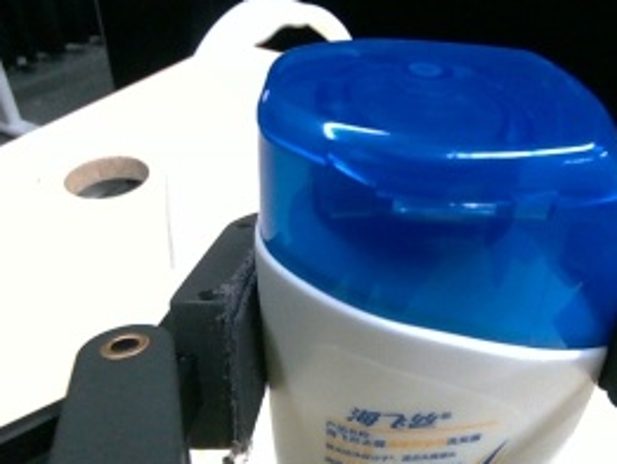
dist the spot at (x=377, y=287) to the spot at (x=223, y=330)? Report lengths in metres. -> about 0.02 meters
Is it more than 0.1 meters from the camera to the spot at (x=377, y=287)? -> nope
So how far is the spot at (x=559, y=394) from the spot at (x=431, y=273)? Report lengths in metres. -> about 0.03 meters
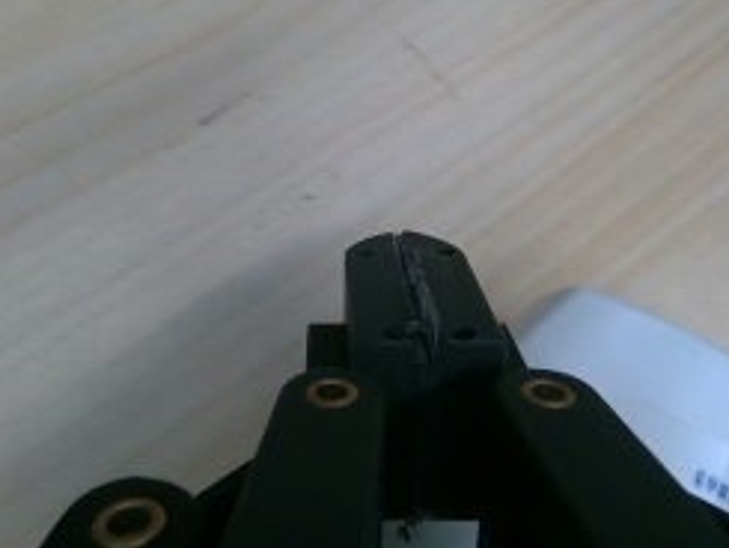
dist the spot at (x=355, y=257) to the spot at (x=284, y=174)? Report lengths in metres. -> about 0.04 meters
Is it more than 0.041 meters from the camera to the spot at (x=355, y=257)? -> yep
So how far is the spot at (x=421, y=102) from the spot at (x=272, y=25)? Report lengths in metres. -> about 0.04 meters
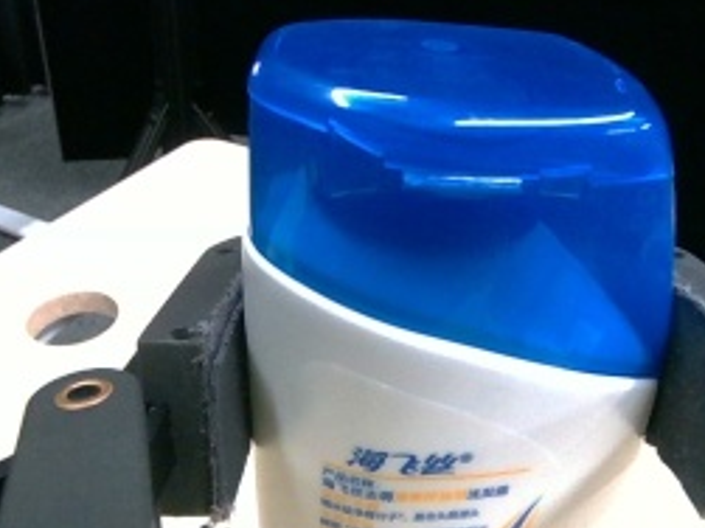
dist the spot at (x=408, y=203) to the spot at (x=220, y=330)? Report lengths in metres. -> about 0.03 meters
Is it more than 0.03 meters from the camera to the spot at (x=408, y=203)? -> yep
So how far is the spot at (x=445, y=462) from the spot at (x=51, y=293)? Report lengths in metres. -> about 0.36 meters
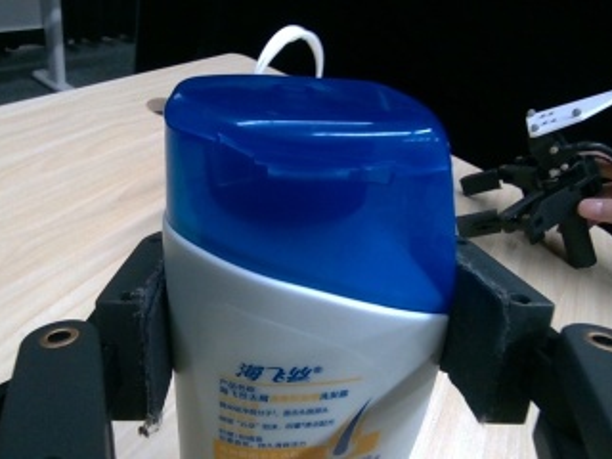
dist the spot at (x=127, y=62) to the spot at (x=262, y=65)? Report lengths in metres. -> about 2.09 meters
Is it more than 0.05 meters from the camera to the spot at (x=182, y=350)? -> yep
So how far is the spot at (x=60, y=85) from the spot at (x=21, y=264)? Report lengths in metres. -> about 1.69 meters
